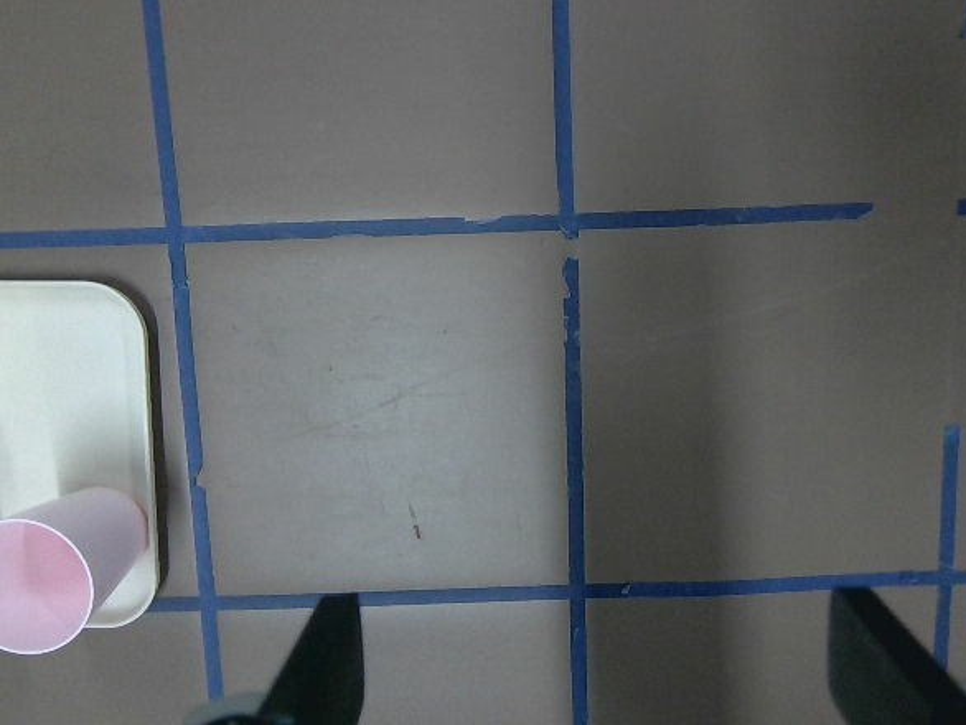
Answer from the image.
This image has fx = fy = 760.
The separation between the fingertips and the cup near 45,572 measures 44.2 centimetres.
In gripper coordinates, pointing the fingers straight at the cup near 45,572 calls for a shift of 31.1 centimetres left and 12.2 centimetres down.
